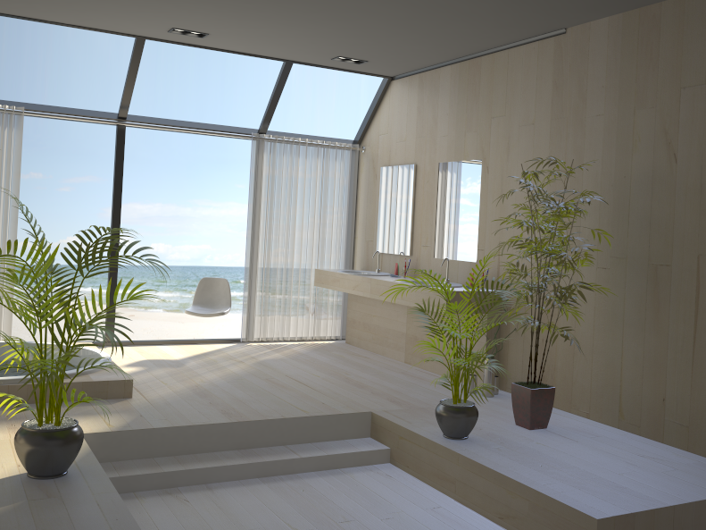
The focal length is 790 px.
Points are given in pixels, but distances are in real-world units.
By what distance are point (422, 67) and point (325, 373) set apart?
2.97 meters

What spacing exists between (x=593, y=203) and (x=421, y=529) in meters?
2.58

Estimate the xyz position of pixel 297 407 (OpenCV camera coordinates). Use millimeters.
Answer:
(-368, 946, 5362)

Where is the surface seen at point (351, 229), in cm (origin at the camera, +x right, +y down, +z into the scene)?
(-2, -38, 841)

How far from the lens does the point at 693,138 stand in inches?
183

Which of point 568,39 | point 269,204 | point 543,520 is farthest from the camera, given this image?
point 269,204

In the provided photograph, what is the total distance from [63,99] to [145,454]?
13.8 meters

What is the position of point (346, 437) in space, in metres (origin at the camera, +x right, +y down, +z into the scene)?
(-0.04, 1.13, 5.25)

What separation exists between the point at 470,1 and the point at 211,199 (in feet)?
44.0

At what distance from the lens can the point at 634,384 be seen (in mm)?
5048

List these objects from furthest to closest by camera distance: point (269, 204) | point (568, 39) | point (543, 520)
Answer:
point (269, 204)
point (568, 39)
point (543, 520)

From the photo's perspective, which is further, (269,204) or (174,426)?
(269,204)

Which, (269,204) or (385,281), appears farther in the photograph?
(269,204)

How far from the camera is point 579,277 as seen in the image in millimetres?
5497

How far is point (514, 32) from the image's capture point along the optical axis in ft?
19.2

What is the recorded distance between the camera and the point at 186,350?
292 inches

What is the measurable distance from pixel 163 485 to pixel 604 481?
2350 mm

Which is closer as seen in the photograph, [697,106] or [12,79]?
[697,106]

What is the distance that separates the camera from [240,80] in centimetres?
1790

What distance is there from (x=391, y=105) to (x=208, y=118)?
10683mm

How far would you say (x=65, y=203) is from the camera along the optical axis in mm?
16923

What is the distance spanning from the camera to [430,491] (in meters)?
4.59

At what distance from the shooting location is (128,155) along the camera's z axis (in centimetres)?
1733
